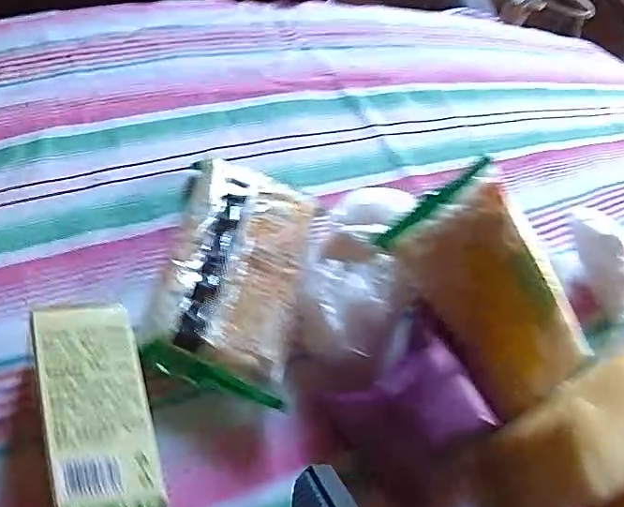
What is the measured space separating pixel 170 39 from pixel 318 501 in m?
0.285

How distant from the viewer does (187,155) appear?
26.1 cm

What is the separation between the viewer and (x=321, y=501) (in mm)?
100

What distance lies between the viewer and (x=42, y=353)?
0.148 m

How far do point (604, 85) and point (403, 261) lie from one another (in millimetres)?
490

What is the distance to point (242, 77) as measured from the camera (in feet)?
1.031

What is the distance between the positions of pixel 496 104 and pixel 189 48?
0.750 ft

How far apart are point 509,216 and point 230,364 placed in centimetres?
12.0

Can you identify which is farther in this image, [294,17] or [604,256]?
[294,17]

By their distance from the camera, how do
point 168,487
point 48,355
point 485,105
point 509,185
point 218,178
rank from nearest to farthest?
1. point 48,355
2. point 168,487
3. point 218,178
4. point 509,185
5. point 485,105

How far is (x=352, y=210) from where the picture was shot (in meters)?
0.230

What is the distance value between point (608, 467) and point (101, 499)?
162 mm

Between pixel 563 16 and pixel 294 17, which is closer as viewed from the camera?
pixel 294 17

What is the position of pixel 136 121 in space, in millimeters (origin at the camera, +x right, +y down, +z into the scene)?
(-81, -65, 264)

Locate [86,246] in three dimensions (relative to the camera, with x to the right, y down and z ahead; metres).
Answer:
(-0.087, -0.004, 0.212)

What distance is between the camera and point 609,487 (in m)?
0.164

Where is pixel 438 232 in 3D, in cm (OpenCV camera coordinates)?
(4.7, -0.8, 21.0)

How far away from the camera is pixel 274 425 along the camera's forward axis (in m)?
0.197

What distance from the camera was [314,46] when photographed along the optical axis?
0.363 metres

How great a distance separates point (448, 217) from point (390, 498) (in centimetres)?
10.3

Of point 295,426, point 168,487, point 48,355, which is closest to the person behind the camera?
point 48,355

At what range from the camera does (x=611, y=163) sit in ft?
1.454

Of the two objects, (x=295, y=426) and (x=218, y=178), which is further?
(x=218, y=178)
